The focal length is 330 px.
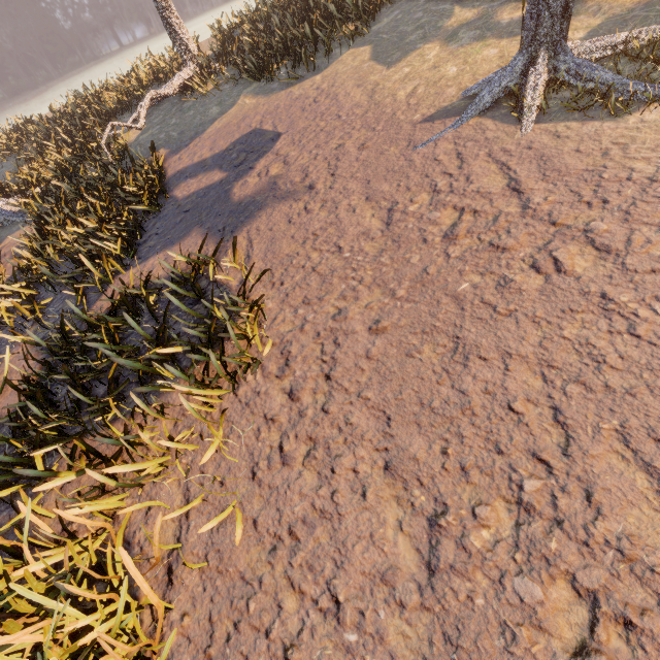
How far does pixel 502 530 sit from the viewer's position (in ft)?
10.0

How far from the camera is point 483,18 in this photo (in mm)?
8594

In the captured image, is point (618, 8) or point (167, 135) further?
point (167, 135)

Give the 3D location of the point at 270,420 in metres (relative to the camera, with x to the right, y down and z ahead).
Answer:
(-0.81, 1.24, 4.53)

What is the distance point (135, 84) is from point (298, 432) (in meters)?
20.7

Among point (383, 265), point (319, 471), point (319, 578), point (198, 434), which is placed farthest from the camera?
point (383, 265)

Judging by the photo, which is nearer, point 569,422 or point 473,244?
point 569,422

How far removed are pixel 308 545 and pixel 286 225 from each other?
576cm

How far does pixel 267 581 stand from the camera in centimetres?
345

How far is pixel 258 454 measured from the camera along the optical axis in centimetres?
430

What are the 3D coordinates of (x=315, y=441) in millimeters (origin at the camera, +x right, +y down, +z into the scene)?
(-188, 1404, 4141)

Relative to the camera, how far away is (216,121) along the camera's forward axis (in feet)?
39.3

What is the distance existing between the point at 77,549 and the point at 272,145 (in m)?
9.61

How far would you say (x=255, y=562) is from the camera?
11.8 feet

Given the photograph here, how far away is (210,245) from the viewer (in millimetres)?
7609

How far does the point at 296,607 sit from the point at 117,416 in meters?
4.19

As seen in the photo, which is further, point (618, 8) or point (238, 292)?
point (618, 8)

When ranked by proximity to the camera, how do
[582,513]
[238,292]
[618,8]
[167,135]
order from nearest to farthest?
[582,513] → [238,292] → [618,8] → [167,135]

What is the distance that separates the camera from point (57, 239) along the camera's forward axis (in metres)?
10.7

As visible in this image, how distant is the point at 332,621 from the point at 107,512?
3.42m

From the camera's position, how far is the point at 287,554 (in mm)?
3533

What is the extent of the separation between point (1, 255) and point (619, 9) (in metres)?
18.9

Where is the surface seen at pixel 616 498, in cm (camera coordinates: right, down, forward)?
(253, 149, 292)
